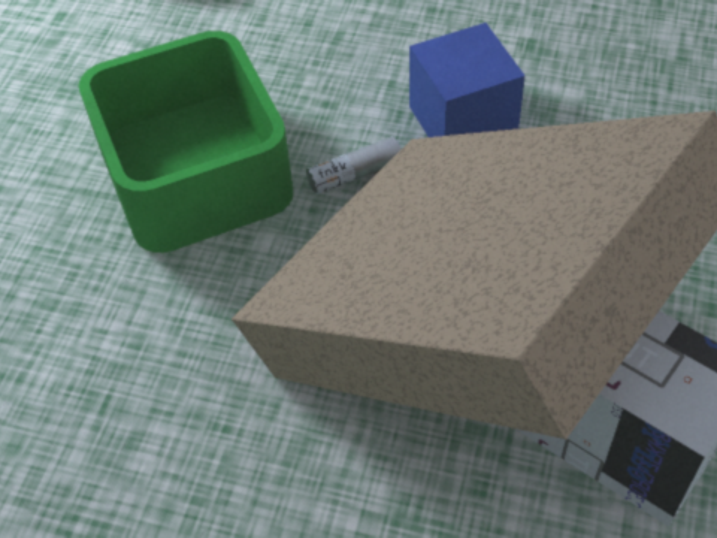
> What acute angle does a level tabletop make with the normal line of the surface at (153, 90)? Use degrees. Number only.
0
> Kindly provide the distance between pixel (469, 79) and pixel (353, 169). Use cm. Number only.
7.5
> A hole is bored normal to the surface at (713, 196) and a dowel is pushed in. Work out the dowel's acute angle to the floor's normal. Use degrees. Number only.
54
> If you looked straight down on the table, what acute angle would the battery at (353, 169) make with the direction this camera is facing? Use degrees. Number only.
67
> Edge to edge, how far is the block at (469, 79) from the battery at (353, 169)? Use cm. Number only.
2.0
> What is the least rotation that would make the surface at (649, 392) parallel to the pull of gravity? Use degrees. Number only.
90
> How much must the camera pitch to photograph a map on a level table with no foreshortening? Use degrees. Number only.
36
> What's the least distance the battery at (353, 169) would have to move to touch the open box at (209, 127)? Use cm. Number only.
0.8
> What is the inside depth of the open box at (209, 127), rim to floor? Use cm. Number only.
4.2
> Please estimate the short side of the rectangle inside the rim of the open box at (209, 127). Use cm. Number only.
7.5
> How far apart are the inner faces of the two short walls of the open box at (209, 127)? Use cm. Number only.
8.3
